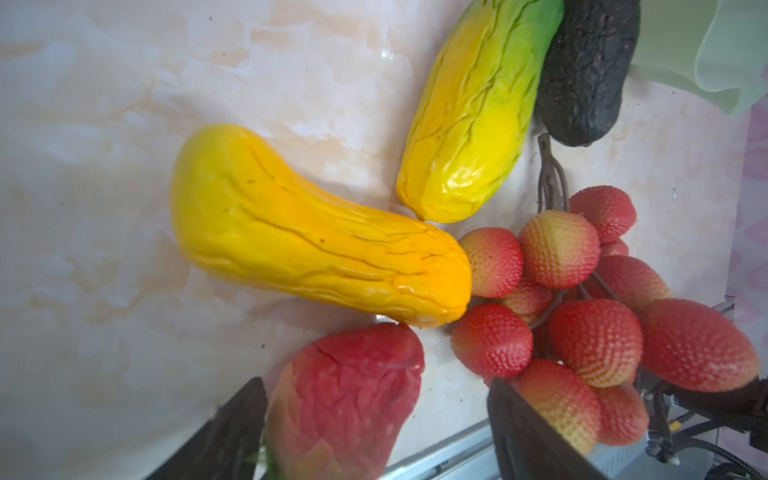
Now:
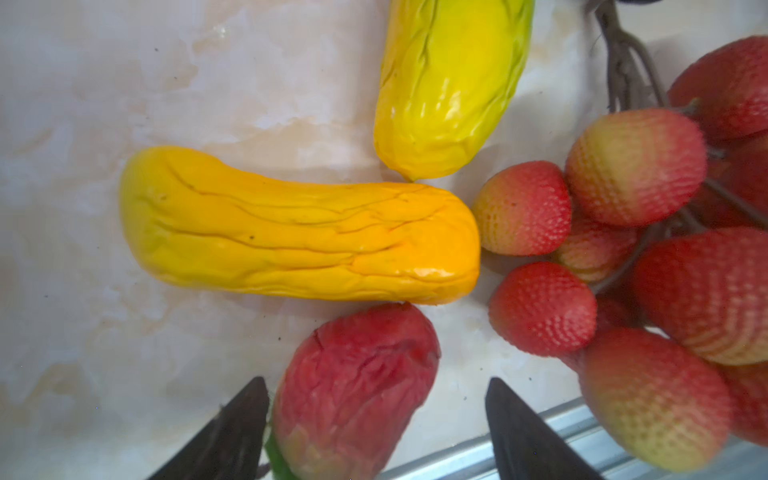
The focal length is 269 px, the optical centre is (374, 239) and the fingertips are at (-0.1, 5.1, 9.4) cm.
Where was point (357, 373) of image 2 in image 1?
[376, 388]
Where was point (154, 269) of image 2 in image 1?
[202, 251]
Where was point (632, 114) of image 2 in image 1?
[568, 215]
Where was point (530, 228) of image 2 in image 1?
[498, 277]
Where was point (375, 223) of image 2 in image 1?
[414, 250]
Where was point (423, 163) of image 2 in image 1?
[440, 209]
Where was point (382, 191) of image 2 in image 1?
[414, 224]
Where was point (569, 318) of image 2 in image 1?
[517, 348]
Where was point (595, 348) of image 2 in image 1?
[528, 372]
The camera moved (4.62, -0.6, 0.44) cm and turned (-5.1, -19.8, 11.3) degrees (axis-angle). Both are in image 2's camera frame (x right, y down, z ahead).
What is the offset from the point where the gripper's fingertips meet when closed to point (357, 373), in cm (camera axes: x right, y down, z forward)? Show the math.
Match in image 1: (376, 388)
Lens distortion: small
Corrected for the turn = (376, 388) rotated by (5.1, 19.8, -11.3) degrees = (499, 356)
Shift in x = 499 − 357 = 142 px
Pixels from centre = 499 − 374 = 125 px
Depth = (focal length × move right − pixels from centre × move ahead) / shift = (269 × 4.62 − 125 × 0.44) / 142 = (1242.78 − 55) / 142 = 1187.78 / 142 = 8.4 cm
Right of the camera ≈ -0.5 cm
Down from the camera ≈ 3.9 cm
Offset = (right, down, depth) − fingertips = (-0.5, 3.9, 8.4) − (-0.1, 5.1, 9.4) = (-0.4, -1.2, -1.0) cm
If I closed now, would that point be between the fingertips? maybe
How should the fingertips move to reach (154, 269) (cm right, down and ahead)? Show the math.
Match in image 1: (202, 251)
Lens distortion: small
Corrected for the turn = (202, 251) rotated by (5.1, 19.8, -11.3) degrees = (315, 247)
Shift in x = 315 − 154 = 161 px
Pixels from centre = 315 − 374 = -59 px
Depth = (focal length × move right − pixels from centre × move ahead) / shift = (269 × 4.62 − (-59) × 0.44) / 161 = (1242.78 − (-25.96)) / 161 = 1268.74 / 161 = 7.9 cm
Right of the camera = (x − centre x) × depth / focal length = (154 − 374) × 7.9 / 269 = -6.5 cm
Down from the camera = (y − centre y) × depth / focal length = (269 − 239) × 7.9 / 269 = 0.9 cm
Offset = (right, down, depth) − fingertips = (-6.5, 0.9, 7.9) − (-0.1, 5.1, 9.4) = (-6.4, -4.2, -1.5) cm
If I closed now, would that point be between the fingertips? no
